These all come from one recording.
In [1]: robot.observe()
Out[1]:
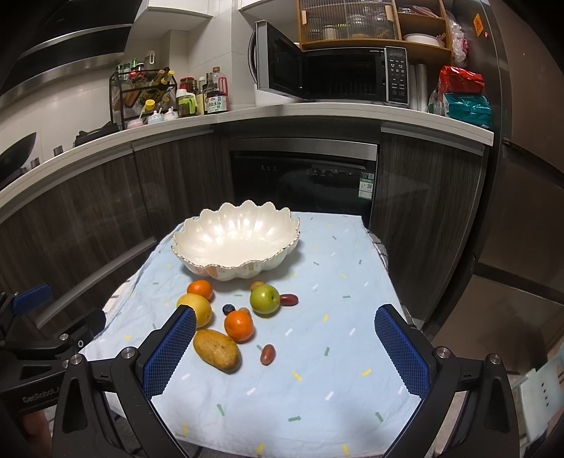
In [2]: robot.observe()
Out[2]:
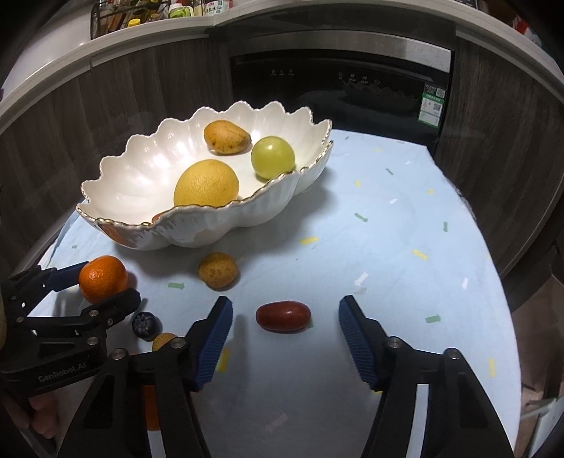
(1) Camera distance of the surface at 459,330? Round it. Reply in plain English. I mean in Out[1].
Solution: Roughly 0.49 meters.
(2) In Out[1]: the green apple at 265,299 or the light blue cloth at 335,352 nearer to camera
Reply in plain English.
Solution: The light blue cloth is the nearer one.
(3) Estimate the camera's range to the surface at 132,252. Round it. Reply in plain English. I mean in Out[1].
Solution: Maybe 0.62 meters.
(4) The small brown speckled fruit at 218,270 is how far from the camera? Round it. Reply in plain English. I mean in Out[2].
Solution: 0.14 meters.
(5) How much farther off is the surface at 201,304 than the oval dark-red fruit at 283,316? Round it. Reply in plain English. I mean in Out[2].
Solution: Approximately 0.02 meters.
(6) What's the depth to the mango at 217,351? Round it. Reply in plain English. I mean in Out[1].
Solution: Looks like 0.25 meters.
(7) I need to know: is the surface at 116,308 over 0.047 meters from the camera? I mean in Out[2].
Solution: Yes
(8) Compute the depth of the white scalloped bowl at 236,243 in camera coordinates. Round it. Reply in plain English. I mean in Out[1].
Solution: About 0.52 meters.
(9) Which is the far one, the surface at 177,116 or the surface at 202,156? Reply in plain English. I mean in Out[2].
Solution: I think the surface at 177,116.
